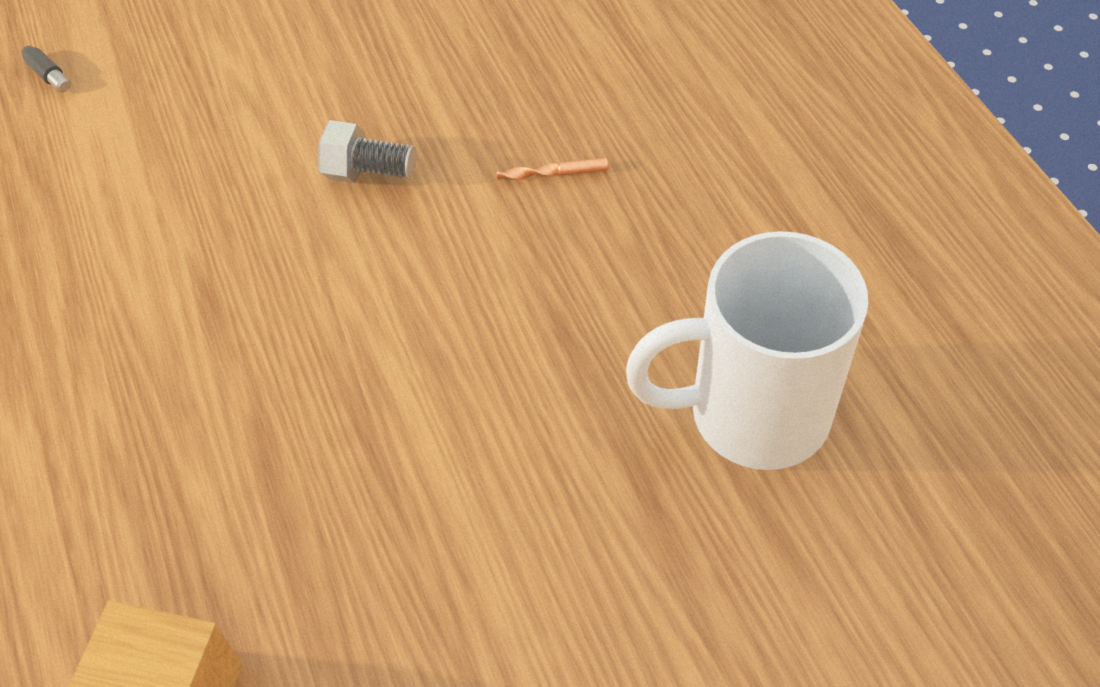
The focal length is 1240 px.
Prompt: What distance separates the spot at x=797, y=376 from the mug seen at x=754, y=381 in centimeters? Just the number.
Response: 2.0

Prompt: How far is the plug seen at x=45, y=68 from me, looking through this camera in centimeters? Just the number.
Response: 77.4

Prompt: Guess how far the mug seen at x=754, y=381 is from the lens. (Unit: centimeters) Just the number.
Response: 55.3

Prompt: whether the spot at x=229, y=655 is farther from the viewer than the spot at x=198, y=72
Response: nope

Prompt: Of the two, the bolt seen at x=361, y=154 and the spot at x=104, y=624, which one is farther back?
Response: bolt seen at x=361, y=154

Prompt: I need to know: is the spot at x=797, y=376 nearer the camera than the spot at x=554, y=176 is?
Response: yep

